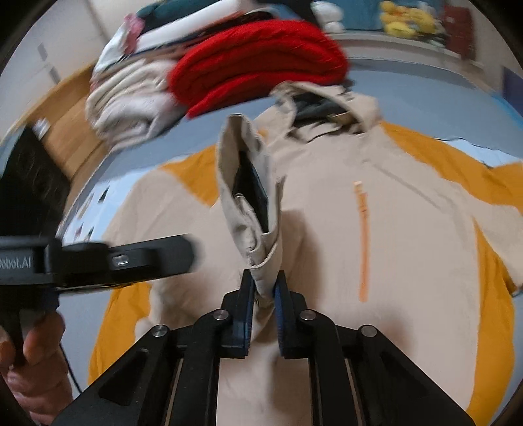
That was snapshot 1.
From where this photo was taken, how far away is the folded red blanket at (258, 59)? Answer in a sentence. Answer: The distance between the camera and the folded red blanket at (258, 59) comes out to 43.9 centimetres.
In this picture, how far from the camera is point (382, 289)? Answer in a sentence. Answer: The camera sees point (382, 289) at a depth of 16.8 centimetres.
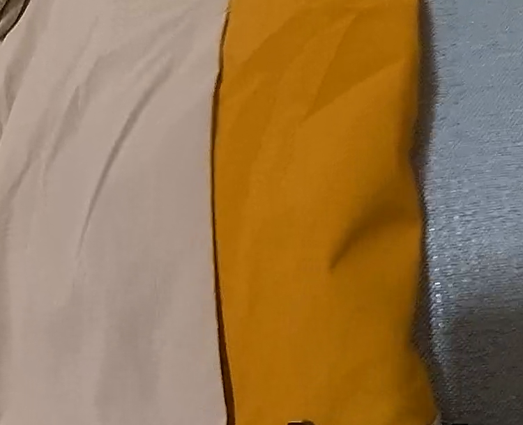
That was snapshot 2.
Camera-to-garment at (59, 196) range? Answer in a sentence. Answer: The distance between the lens and the garment at (59, 196) is 20.8 centimetres.
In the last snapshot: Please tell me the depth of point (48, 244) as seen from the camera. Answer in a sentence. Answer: The distance from the camera to point (48, 244) is 20.6 centimetres.
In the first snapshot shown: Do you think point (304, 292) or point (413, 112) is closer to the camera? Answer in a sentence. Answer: Weighing point (304, 292) against point (413, 112) for camera distance, the nearer is point (304, 292).
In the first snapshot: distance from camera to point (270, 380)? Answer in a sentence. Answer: The camera depth at point (270, 380) is 14.8 centimetres.
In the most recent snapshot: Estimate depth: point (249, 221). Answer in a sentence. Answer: From the lens, point (249, 221) is about 13.7 centimetres away.
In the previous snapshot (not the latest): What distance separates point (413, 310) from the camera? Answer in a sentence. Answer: Point (413, 310) lies at roughly 14.3 centimetres from the camera.
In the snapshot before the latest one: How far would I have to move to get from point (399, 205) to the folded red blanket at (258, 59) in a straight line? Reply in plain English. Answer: Straight-line distance, point (399, 205) to the folded red blanket at (258, 59): 52.8 centimetres.
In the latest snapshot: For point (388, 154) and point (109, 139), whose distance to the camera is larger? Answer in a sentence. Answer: Comparing point (109, 139) and point (388, 154), the more distant object is point (109, 139).
